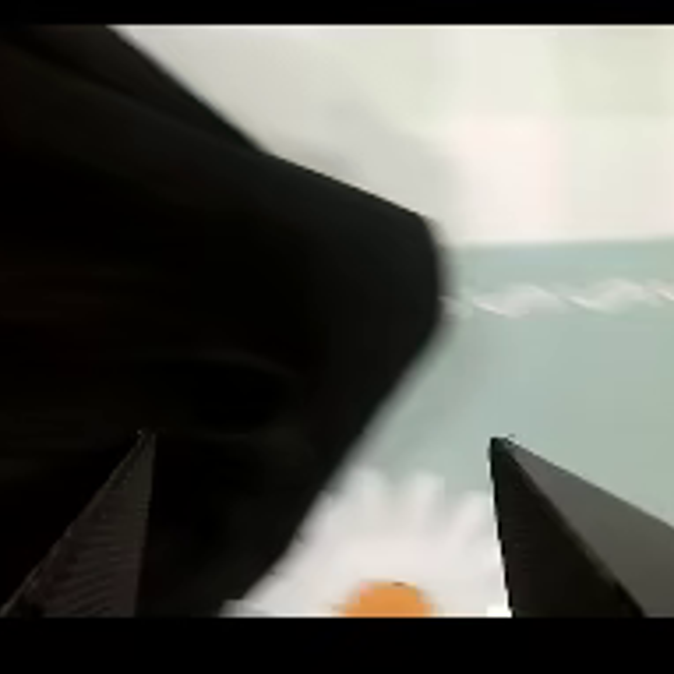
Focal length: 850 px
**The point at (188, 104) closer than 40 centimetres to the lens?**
Yes.

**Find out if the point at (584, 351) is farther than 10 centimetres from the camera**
Yes.

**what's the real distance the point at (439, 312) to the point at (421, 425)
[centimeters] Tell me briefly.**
About 3.9 centimetres apart.

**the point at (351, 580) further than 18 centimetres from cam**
Yes.

